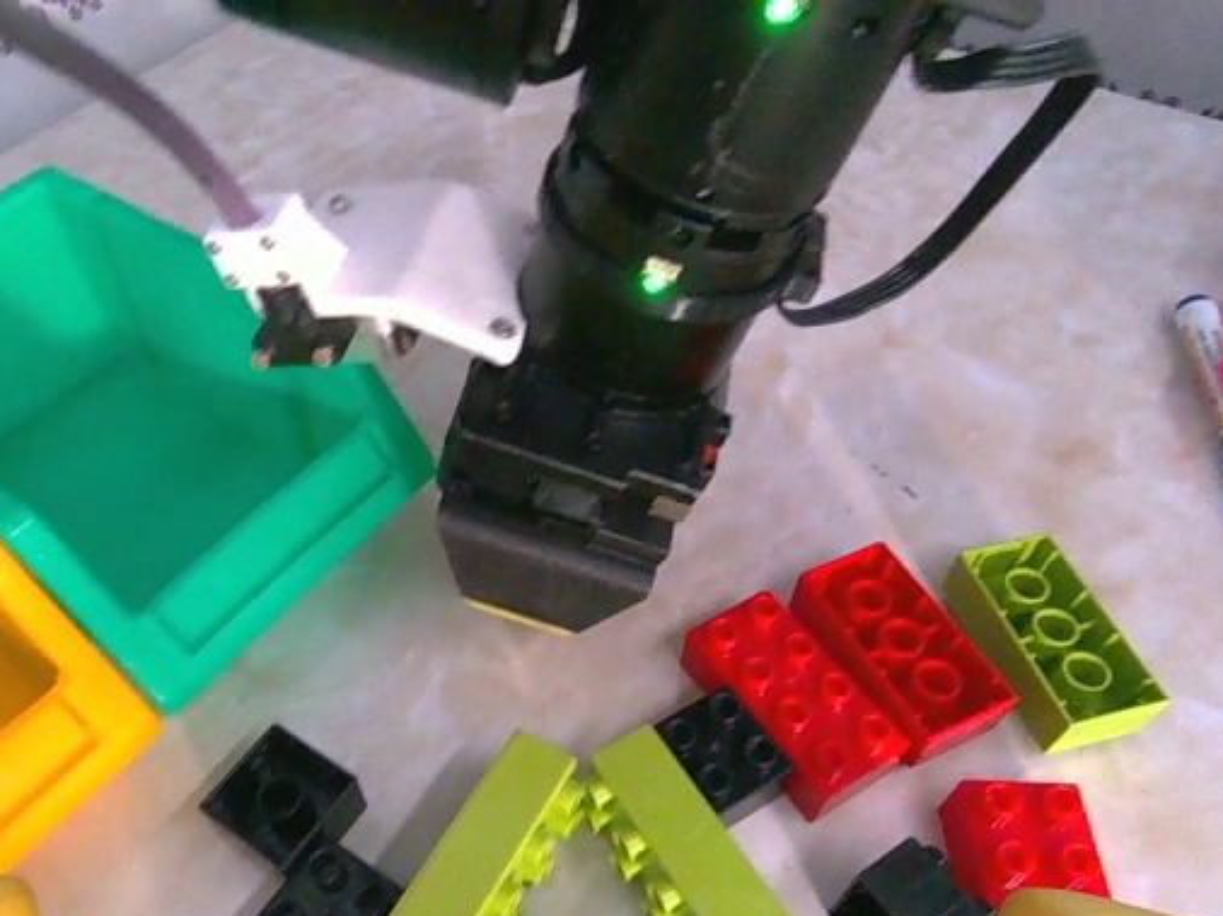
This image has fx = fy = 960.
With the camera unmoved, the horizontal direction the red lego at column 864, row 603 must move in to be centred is left.
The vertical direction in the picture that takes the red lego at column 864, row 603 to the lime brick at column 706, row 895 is down.
